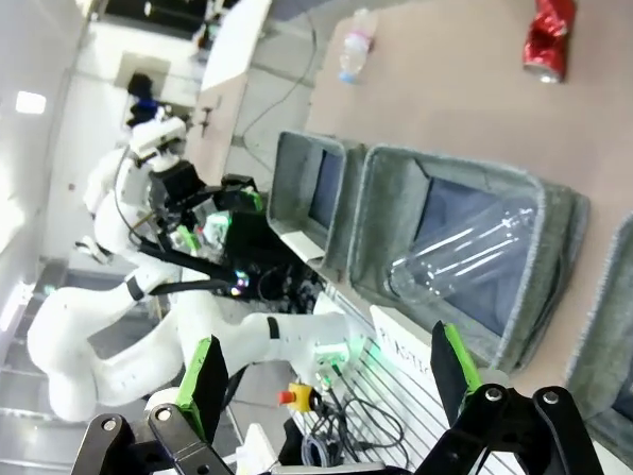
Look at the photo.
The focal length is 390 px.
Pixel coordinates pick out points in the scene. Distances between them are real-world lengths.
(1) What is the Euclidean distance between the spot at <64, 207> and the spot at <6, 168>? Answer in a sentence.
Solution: The segment joining the spot at <64, 207> and the spot at <6, 168> has a length of 170 cm.
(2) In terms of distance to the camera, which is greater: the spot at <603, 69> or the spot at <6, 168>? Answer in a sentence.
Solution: In terms of distance to the camera, between the spot at <603, 69> and the spot at <6, 168> the larger belongs to the spot at <6, 168>.
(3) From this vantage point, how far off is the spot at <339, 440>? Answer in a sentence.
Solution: The range from the camera to the spot at <339, 440> is 82 cm.
